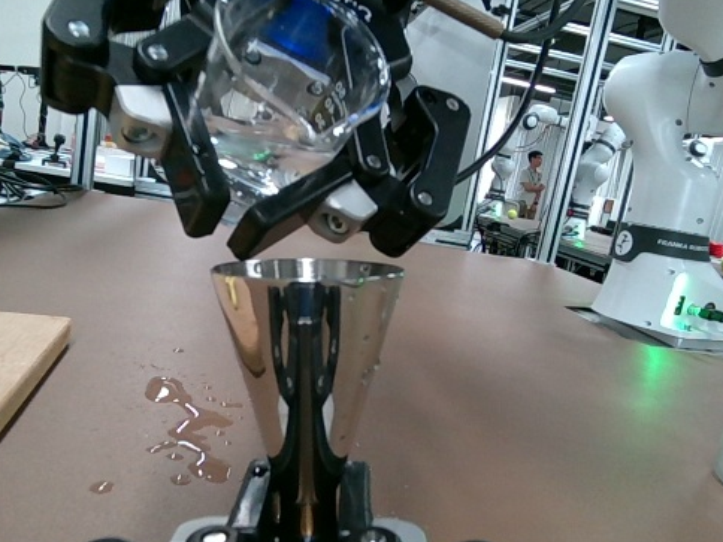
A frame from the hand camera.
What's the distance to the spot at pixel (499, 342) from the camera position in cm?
64.6 cm
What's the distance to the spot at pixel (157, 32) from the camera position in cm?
18.6 cm
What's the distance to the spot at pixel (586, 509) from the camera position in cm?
31.5 cm
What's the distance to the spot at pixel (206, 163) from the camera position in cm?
18.0 cm
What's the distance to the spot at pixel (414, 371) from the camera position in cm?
49.2 cm
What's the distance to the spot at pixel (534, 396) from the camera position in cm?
48.4 cm
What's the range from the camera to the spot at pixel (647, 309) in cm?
80.5 cm
